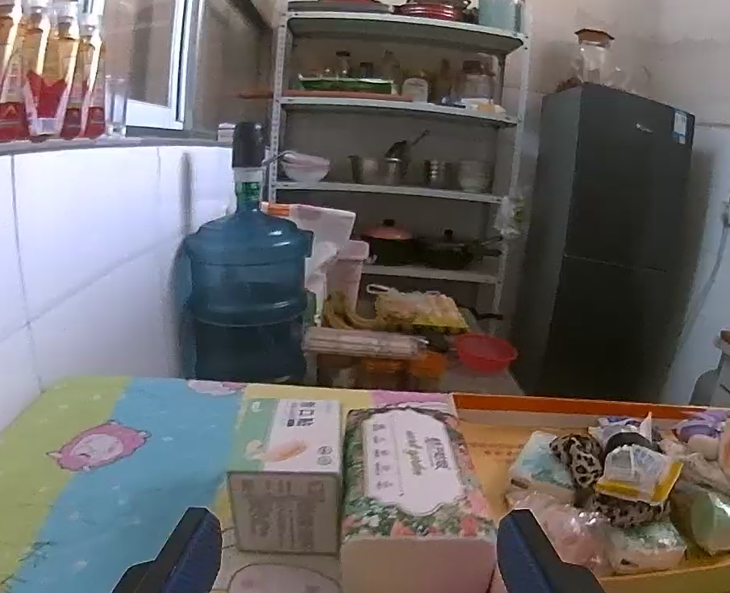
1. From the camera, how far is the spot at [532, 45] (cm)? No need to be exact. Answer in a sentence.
The depth of the spot at [532, 45] is 215 cm.
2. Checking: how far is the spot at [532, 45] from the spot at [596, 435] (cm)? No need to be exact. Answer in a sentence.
Taking depth into account, the spot at [532, 45] and the spot at [596, 435] are 234 cm apart.
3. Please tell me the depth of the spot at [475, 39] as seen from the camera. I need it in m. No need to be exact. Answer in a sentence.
Seen from the camera, the spot at [475, 39] lies at a depth of 1.96 m.
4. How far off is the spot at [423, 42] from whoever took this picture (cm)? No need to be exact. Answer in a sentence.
The spot at [423, 42] is at a depth of 209 cm.
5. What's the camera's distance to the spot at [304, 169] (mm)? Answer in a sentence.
In this image, the depth of the spot at [304, 169] is roughly 2001 mm.
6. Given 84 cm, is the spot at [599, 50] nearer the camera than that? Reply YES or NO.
NO
